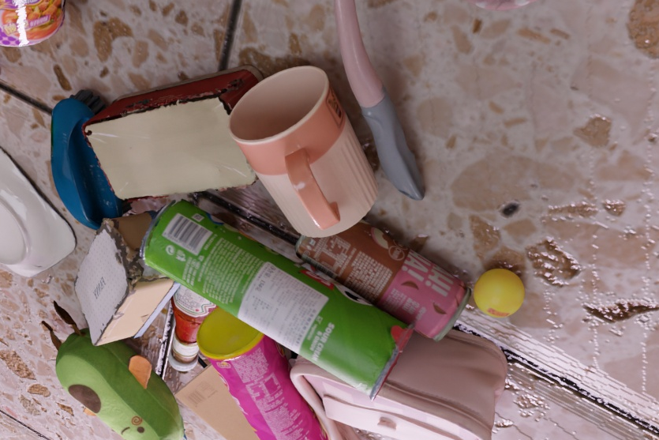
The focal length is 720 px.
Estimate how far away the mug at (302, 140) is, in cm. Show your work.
Edge pixels: (265, 78), (342, 232)
Physical span across the view ~ 13.0 cm
Apparent span = sqrt((342 - 265)**2 + (232 - 78)**2) = 172 px
Distance = focal length * physical span / apparent span = 720 * 13.0 / 172 = 54.4 cm
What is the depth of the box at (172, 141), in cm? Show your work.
Edge pixels: (84, 124), (257, 81)
Physical span across the view ~ 15.4 cm
Apparent span = sqrt((257 - 84)**2 + (124 - 81)**2) = 178 px
Distance = focal length * physical span / apparent span = 720 * 15.4 / 178 = 62.3 cm
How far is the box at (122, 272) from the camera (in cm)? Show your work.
Edge pixels: (104, 221), (142, 333)
Physical span across the view ~ 12.5 cm
Apparent span = sqrt((142 - 104)**2 + (333 - 221)**2) = 118 px
Distance = focal length * physical span / apparent span = 720 * 12.5 / 118 = 76.3 cm
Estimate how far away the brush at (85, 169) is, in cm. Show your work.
Edge pixels: (70, 97), (97, 229)
Physical span across the view ~ 13.1 cm
Apparent span = sqrt((97 - 70)**2 + (229 - 97)**2) = 135 px
Distance = focal length * physical span / apparent span = 720 * 13.1 / 135 = 69.9 cm
